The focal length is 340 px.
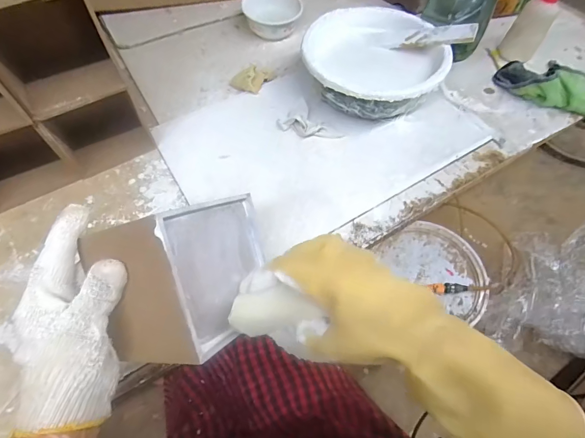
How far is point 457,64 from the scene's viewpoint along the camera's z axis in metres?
0.637

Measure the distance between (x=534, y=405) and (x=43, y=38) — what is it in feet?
2.032

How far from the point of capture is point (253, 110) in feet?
1.807

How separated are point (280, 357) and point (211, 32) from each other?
616 mm

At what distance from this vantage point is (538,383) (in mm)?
241

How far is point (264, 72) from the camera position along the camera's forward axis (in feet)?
1.929

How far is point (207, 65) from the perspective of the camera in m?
0.625

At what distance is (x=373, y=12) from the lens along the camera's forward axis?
22.26 inches

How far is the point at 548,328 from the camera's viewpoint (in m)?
1.005

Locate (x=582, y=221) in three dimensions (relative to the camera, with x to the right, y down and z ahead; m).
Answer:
(1.054, 0.008, 1.227)

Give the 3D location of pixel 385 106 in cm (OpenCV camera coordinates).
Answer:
(13.7, -16.5, 49.4)

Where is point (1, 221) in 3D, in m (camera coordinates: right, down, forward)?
(-0.378, 0.003, 0.440)

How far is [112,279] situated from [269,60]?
525mm

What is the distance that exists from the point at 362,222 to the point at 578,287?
98.8cm

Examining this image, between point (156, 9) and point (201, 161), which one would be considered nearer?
point (201, 161)

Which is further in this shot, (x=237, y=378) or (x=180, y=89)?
(x=180, y=89)

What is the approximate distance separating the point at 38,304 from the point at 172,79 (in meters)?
0.481

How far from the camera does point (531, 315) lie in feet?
3.362

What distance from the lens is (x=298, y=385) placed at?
410mm

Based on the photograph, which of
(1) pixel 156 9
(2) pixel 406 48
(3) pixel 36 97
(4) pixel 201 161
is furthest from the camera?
(1) pixel 156 9

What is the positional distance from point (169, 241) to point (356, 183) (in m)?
0.300

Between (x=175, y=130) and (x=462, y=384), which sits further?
(x=175, y=130)

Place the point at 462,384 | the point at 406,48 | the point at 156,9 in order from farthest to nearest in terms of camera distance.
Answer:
the point at 156,9 → the point at 406,48 → the point at 462,384
